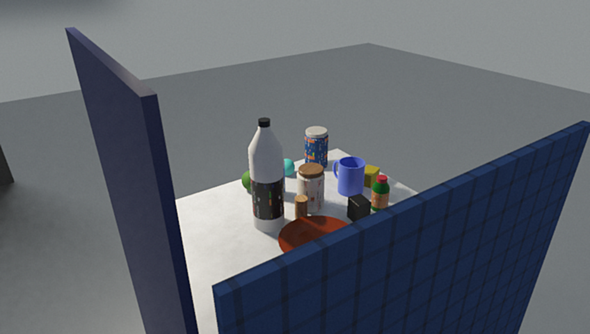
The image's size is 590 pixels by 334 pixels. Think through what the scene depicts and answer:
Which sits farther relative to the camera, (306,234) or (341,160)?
(341,160)

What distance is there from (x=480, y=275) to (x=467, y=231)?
0.17 metres

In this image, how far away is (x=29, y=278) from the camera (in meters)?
2.02

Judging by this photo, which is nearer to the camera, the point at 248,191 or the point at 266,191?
the point at 266,191

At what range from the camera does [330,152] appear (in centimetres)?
154.1

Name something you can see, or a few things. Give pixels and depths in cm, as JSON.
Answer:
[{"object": "bottle", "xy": [266, 179], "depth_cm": 102.9}, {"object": "block", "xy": [358, 207], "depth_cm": 109.9}, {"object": "jar", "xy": [312, 185], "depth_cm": 113.6}]

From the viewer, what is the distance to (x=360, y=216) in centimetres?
111.7

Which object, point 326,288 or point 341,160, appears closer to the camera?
point 326,288

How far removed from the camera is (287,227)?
3.615ft

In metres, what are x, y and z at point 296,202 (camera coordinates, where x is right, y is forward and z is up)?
(0.003, 1.130, -0.098)

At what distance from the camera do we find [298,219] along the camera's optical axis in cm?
113.1

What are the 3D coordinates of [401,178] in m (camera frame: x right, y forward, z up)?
(0.750, 2.871, -0.081)

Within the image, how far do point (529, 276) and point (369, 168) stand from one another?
1.768 ft

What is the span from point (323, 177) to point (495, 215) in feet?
1.66

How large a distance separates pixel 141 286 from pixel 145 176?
60.7 cm

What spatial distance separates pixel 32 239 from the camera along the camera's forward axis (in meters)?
2.30

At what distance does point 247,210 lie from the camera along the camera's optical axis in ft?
3.95

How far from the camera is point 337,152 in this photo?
1540mm
